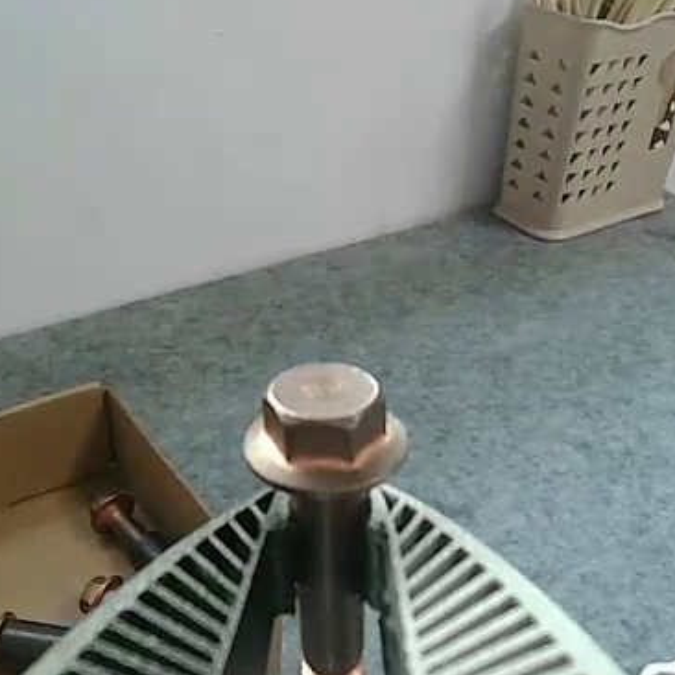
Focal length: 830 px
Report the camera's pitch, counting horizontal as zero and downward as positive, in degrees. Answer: 33°
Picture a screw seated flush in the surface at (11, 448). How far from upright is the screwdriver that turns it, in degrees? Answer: 88°
